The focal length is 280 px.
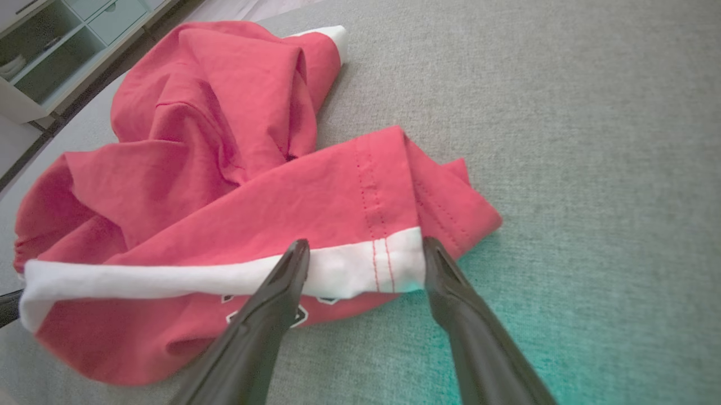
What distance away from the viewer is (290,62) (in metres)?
0.137

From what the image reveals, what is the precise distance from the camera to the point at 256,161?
12.4 cm

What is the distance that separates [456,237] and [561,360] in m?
0.053

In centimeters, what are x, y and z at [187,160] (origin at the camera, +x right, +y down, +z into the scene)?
(-8.8, -3.3, 13.9)

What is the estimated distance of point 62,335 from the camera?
0.117 m

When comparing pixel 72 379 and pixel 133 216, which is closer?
pixel 133 216

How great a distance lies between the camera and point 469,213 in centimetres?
10.1

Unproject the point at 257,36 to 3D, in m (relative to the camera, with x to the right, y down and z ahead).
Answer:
(-0.073, -0.133, 0.193)

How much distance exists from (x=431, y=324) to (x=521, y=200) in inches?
2.49

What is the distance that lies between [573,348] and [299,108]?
15.0 centimetres

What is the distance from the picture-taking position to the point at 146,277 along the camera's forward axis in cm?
10.5

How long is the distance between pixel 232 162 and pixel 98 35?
7.680ft

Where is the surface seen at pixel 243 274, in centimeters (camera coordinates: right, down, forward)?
(-4.5, 1.9, 10.5)

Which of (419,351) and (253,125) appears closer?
(419,351)

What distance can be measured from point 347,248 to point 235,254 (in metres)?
0.049

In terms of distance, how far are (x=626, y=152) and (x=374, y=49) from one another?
163 millimetres

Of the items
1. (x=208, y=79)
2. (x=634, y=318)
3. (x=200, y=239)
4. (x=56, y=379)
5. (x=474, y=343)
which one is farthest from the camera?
(x=56, y=379)

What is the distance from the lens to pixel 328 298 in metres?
0.106

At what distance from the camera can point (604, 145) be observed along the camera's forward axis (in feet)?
0.374

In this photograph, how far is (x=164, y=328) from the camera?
11.7 cm

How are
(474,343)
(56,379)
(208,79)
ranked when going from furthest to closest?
(56,379) → (208,79) → (474,343)

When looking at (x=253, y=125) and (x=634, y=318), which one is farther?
(x=253, y=125)

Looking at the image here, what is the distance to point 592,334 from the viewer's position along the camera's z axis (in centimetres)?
9.0
